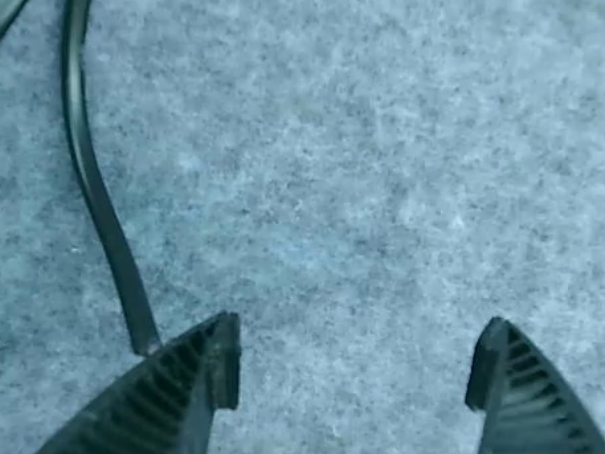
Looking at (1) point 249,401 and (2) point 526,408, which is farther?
(1) point 249,401

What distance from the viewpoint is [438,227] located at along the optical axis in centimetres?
14.1

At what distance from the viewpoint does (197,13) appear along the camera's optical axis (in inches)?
5.40

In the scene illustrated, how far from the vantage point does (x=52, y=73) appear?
134 mm

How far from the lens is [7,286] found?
0.131 meters

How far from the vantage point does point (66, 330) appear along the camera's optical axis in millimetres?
132

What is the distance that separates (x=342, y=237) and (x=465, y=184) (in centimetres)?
3.2

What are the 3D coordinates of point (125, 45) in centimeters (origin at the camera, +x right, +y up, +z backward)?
(-4.1, 4.1, -13.5)

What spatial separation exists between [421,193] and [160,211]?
0.061 meters

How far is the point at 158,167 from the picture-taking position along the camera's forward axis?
13.5cm

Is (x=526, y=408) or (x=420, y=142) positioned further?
(x=420, y=142)

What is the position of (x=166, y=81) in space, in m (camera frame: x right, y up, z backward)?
(-0.031, 0.033, -0.136)

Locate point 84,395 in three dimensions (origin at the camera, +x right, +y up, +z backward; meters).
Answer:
(-0.048, -0.037, -0.132)

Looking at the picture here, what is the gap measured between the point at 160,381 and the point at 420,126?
83 mm

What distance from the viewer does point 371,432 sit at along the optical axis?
13.8 centimetres

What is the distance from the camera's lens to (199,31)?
5.40 inches

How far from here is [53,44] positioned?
134 millimetres

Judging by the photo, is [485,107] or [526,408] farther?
[485,107]

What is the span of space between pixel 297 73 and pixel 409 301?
0.194ft

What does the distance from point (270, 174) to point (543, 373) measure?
0.070m

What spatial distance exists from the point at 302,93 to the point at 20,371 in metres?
0.089
